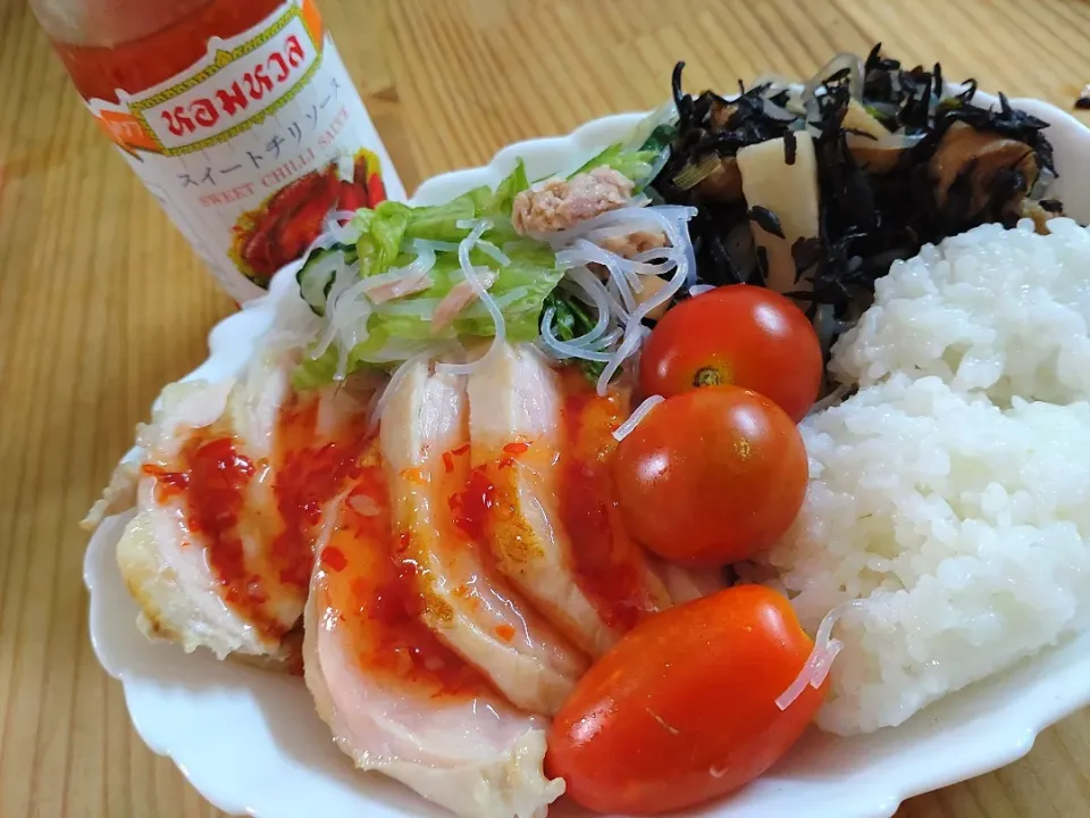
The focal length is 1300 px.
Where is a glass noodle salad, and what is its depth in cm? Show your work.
Position in the image: (502, 268)
Edge pixels: (315, 312), (686, 227)
Size in the image = sqrt((686 - 315)^2 + (312 - 227)^2) = 381 px
Physical size ≈ 6.6 cm
Depth = focal length * physical size / size in the image = 1300 * 6.6 / 381 = 22.5 cm
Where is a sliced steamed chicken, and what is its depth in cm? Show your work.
Position in the image: (460, 551)
Edge pixels: (395, 384), (531, 711)
Size in the image = sqrt((531 - 395)^2 + (711 - 384)^2) = 354 px
Physical size ≈ 5.4 cm
Depth = focal length * physical size / size in the image = 1300 * 5.4 / 354 = 19.8 cm
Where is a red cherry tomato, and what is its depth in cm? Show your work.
Position in the image: (712, 475)
Edge pixels: (621, 507), (803, 445)
Size in the image = sqrt((803 - 621)^2 + (507 - 445)^2) = 192 px
Physical size ≈ 2.9 cm
Depth = focal length * physical size / size in the image = 1300 * 2.9 / 192 = 19.6 cm
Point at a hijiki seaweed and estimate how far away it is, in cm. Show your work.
Position in the image: (863, 173)
Edge pixels: (655, 190), (1050, 156)
Size in the image = sqrt((1050 - 655)^2 + (190 - 156)^2) = 396 px
Physical size ≈ 7.0 cm
Depth = focal length * physical size / size in the image = 1300 * 7.0 / 396 = 23.0 cm
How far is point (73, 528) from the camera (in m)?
0.254
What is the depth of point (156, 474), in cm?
21.4
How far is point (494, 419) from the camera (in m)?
0.204
